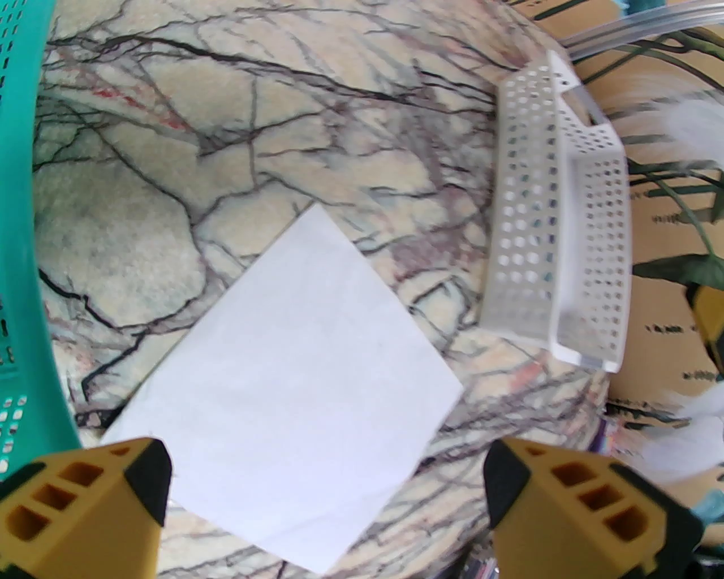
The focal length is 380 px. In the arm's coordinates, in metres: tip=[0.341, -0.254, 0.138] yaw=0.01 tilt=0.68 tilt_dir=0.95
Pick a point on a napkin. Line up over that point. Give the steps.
Napkin: pixel (288, 407)
Going straight down, the gripper lands at: (213, 371)
Gap right in the picture: about 0.046 m
Gap up in the picture: about -0.025 m
Picture right, in the arm's axes = (cos(yaw), sin(yaw)) = (cos(0.01), sin(0.01)) = (1.000, 0.010)
Picture up, in the arm's axes = (-sin(yaw), cos(yaw)) = (-0.010, 1.000)
Move = gap right * picture right + gap up * picture up = 0.046 * (1.000, 0.010) + (-0.025) * (-0.010, 1.000) = (0.046, -0.025) m
New position = tip + move = (0.341, -0.254) + (0.046, -0.025) = (0.387, -0.279) m
Distance to move = sqrt(0.046^2 + (-0.025)^2) = 0.052 m
Lined up before moving (within 0.02 m)? 0.052 >= 0.02, so no
